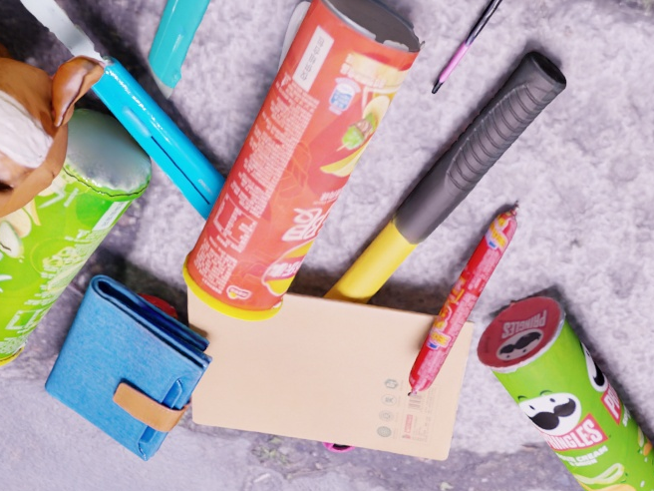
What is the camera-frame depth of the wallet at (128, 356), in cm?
69.0
